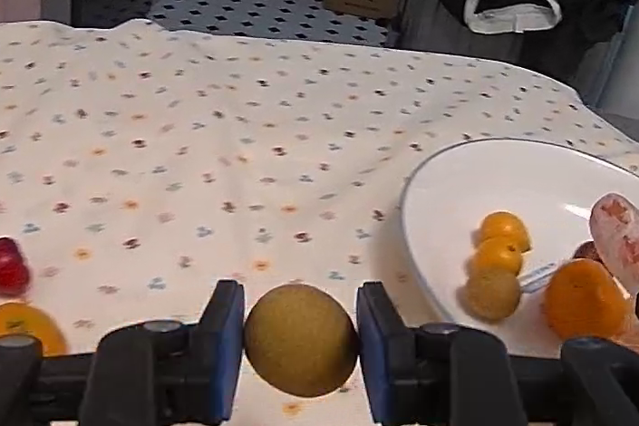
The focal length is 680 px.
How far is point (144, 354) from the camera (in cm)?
9.3
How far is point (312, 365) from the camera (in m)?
0.132
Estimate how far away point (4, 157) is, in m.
0.353
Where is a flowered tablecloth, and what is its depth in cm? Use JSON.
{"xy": [40, 130], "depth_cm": 38.1}
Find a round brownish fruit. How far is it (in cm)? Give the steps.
Pixel: (300, 337)
Endpoints: (251, 310), (352, 373)
Size in pixels = sqrt((352 - 251)^2 + (373 - 310)^2) = 119 px
Physical size ≈ 2.5 cm
Distance = focal length * physical size / size in pixels = 680 * 2.5 / 119 = 14.3 cm
